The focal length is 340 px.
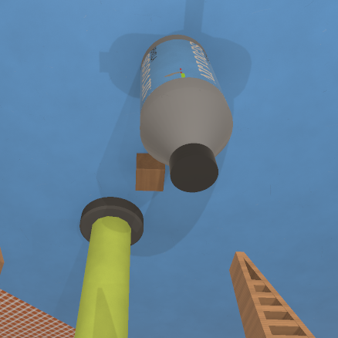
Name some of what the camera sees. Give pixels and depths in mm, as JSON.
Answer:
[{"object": "block", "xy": [149, 173], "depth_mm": 392}, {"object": "bottle", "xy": [183, 112], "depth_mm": 231}]

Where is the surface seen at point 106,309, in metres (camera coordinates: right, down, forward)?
(-0.064, 0.143, 0.341)

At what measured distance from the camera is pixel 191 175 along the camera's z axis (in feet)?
0.711

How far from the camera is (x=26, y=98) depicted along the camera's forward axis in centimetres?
36.0

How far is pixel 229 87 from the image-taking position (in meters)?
0.371

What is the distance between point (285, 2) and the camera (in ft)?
1.064

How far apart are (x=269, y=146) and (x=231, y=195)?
0.085 meters

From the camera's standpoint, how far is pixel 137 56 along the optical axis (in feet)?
1.123

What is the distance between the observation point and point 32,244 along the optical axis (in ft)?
1.666

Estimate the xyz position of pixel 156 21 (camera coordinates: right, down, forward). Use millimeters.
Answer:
(-12, -140, 324)

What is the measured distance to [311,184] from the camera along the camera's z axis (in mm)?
462

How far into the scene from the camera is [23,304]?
2262 mm

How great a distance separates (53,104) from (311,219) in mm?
381
